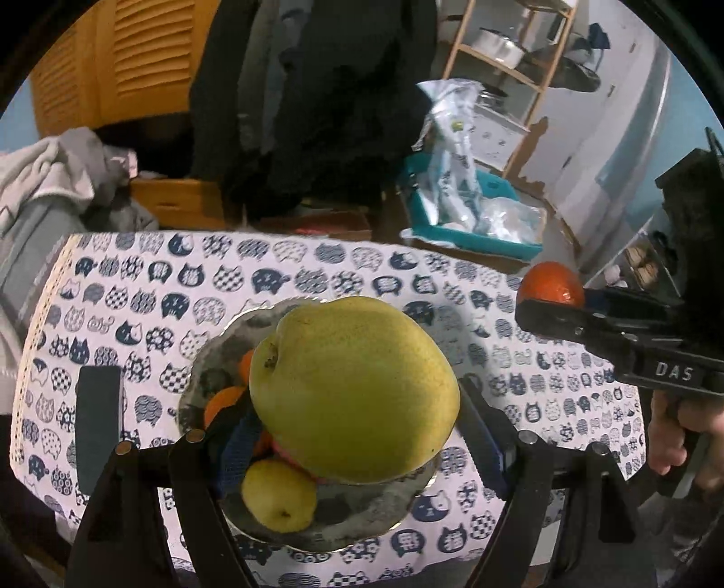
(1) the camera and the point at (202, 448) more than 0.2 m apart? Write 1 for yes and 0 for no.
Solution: 0
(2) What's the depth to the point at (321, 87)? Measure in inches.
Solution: 13.3
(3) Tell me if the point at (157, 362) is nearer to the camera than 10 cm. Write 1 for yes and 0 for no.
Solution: 0
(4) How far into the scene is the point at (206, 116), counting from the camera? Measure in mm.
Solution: 380
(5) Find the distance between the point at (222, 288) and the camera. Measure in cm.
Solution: 31.5
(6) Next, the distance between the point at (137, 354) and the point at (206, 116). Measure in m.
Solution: 0.445
